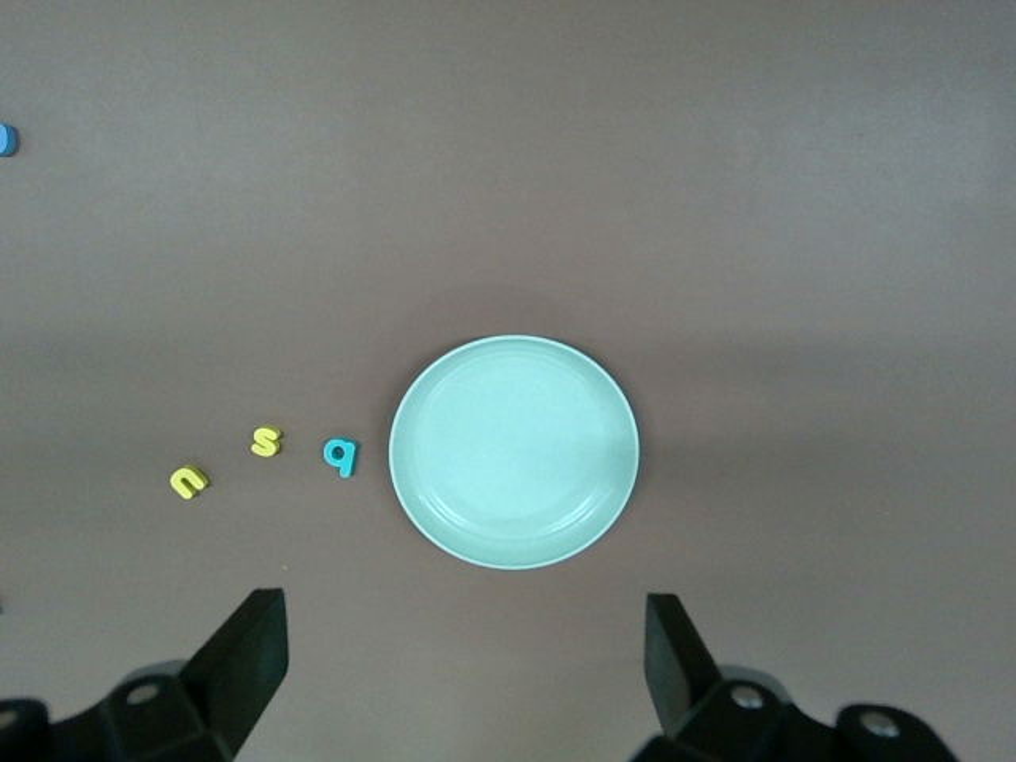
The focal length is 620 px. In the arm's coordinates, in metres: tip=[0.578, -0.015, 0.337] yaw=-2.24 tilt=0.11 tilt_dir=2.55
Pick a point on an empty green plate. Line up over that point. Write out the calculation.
Empty green plate: at (513, 451)
Where the gripper would land: (490, 366)
Offset right in the image ≈ 0.018 m
Offset up in the image ≈ -0.073 m
Image right, in the arm's axes = (cos(yaw), sin(yaw)) = (cos(-2.24), sin(-2.24)) = (-0.620, -0.784)
Image up, in the arm's axes = (-sin(yaw), cos(yaw)) = (0.784, -0.620)
Move = offset right × image right + offset up × image up = 0.018 × (-0.620, -0.784) + (-0.073) × (0.784, -0.620) = (-0.068, 0.031) m
New position = tip + move = (0.578, -0.015) + (-0.068, 0.031) = (0.510, 0.016) m
Distance to move = √((-0.068)² + 0.031²) = 0.075 m
Already lined up (within 0.02 m)? 0.075 ≥ 0.02, so no
